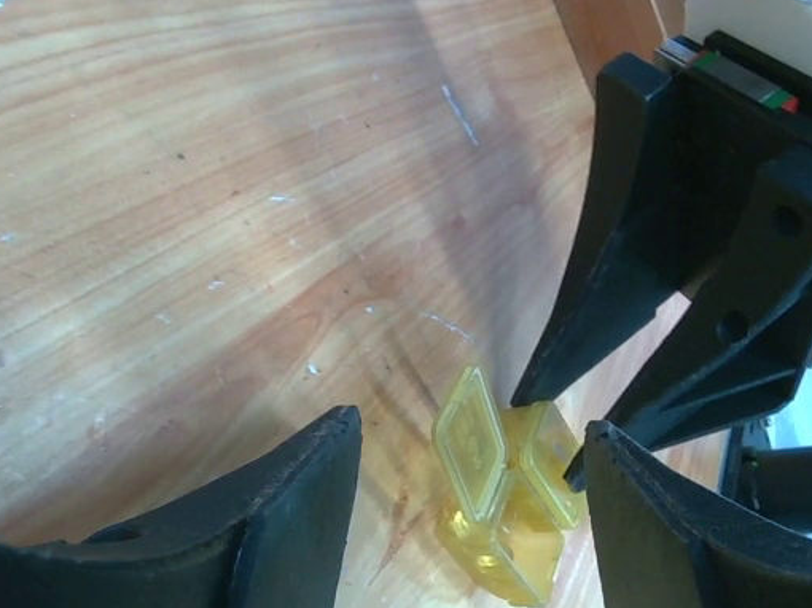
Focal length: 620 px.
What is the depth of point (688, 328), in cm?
17.0
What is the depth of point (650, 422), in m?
0.191
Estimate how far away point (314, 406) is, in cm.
16.1
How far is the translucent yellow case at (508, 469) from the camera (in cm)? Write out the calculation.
Physical size ~ 5.8 cm
Opposite edges: (466, 571), (535, 405)
Size in the image = sqrt((535 - 466)**2 + (571 - 405)**2) = 180 px
Depth = focal length * physical size / size in the image = 620 * 5.8 / 180 = 20.0 cm
